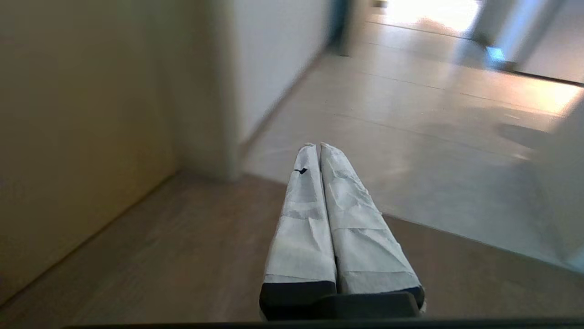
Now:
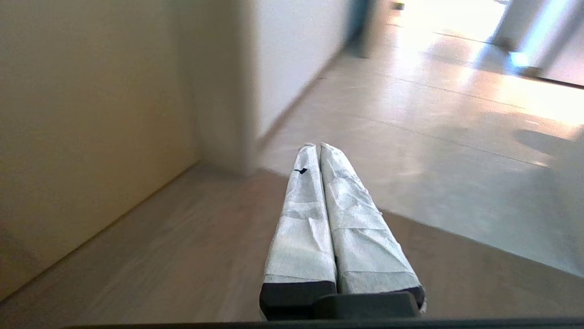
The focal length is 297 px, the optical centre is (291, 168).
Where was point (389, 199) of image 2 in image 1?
[377, 198]
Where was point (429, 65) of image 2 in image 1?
[410, 62]
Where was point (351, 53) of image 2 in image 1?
[333, 52]
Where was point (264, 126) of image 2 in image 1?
[248, 129]
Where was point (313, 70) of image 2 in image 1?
[295, 70]
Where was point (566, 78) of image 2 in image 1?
[542, 72]
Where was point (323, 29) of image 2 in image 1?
[304, 29]
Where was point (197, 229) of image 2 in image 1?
[181, 238]
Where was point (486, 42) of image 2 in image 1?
[464, 38]
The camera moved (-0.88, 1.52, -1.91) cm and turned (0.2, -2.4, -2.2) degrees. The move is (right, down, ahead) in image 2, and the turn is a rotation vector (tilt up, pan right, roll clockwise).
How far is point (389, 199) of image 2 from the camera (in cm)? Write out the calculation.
Same point in image 1: (377, 198)
Lens distortion: small
Corrected for the turn = (377, 198) rotated by (-0.2, 2.4, 2.2) degrees = (389, 203)
Parallax in y = 203 − 199 = 4 px, too small to triangulate
Estimated depth ≈ 119.0 cm
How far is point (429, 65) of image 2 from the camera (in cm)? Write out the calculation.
Same point in image 1: (410, 62)
Lens distortion: small
Corrected for the turn = (410, 62) rotated by (-0.2, 2.4, 2.2) degrees = (429, 66)
Parallax in y = 66 − 65 = 1 px, too small to triangulate
Estimated depth ≈ 223.1 cm
